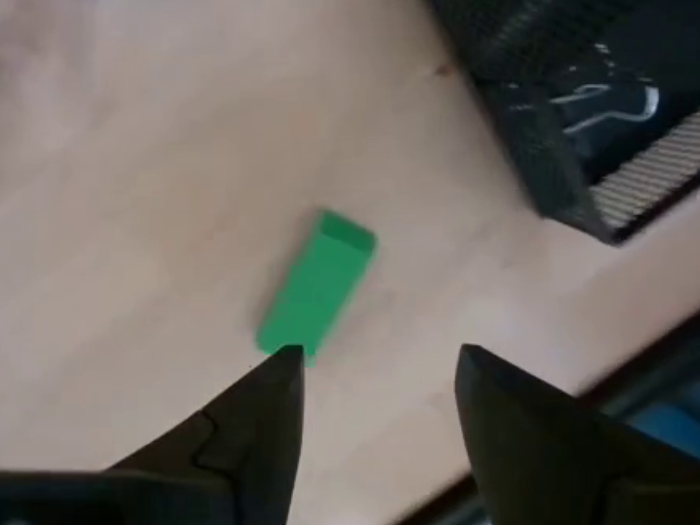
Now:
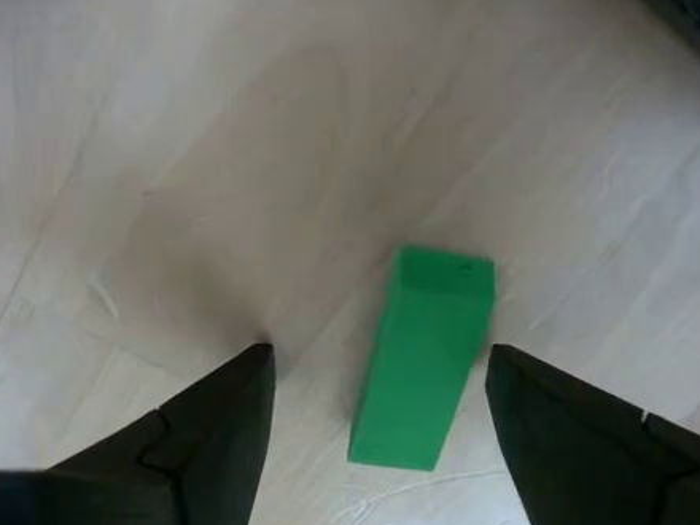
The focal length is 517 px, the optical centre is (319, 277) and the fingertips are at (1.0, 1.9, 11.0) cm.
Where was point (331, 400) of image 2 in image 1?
[245, 307]
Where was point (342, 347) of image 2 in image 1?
[263, 272]
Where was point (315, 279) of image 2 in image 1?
[258, 222]
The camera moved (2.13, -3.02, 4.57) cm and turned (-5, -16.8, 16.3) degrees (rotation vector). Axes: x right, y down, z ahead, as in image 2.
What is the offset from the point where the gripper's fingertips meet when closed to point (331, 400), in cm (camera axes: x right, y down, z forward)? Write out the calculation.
Match in image 1: (245, 307)
Lens distortion: small
Corrected for the turn = (245, 307) rotated by (5, 16.8, -16.3) degrees = (401, 260)
Parallax in y = 260 - 400 = -140 px
Pixels from centre = 260 - 277 = -17 px
Depth = (focal length * move down - pixels from centre * move ahead) / parallax = (517 * (-3.02) - (-17) * 4.57) / (-140) = (-1561.34 - (-77.69)) / (-140) = -1483.65 / (-140) = 10.6 cm
Right of the camera = (x - centre x) * depth / focal length = (331 - 319) * 10.6 / 517 = 0.2 cm
Down from the camera = (y - centre y) * depth / focal length = (400 - 277) * 10.6 / 517 = 2.5 cm
Offset = (right, down, depth) - fingertips = (0.2, 2.5, 10.6) - (1.0, 1.9, 11.0) = (-0.8, 0.6, -0.4) cm
Between the fingers? yes
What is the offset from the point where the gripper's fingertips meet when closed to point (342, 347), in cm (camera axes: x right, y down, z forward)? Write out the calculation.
Match in image 1: (263, 272)
Lens distortion: small
Corrected for the turn = (263, 272) rotated by (5, 16.8, -16.3) degrees = (408, 221)
Parallax in y = 221 - 347 = -126 px
Pixels from centre = 221 - 277 = -56 px
Depth = (focal length * move down - pixels from centre * move ahead) / parallax = (517 * (-3.02) - (-56) * 4.57) / (-126) = (-1561.34 - (-255.92)) / (-126) = -1305.42 / (-126) = 10.4 cm
Right of the camera = (x - centre x) * depth / focal length = (342 - 319) * 10.4 / 517 = 0.5 cm
Down from the camera = (y - centre y) * depth / focal length = (347 - 277) * 10.4 / 517 = 1.4 cm
Offset = (right, down, depth) - fingertips = (0.5, 1.4, 10.4) - (1.0, 1.9, 11.0) = (-0.5, -0.5, -0.6) cm
Between the fingers? yes
